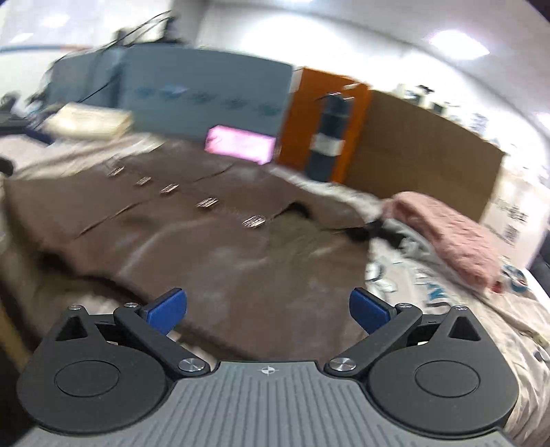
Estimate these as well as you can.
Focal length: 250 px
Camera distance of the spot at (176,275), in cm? Around 20.2cm
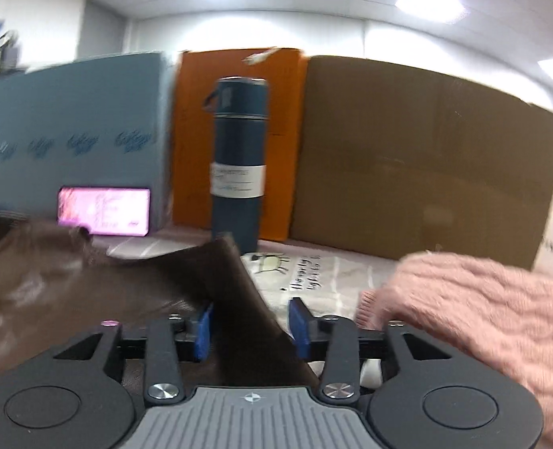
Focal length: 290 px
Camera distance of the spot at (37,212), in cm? Around 39.5cm
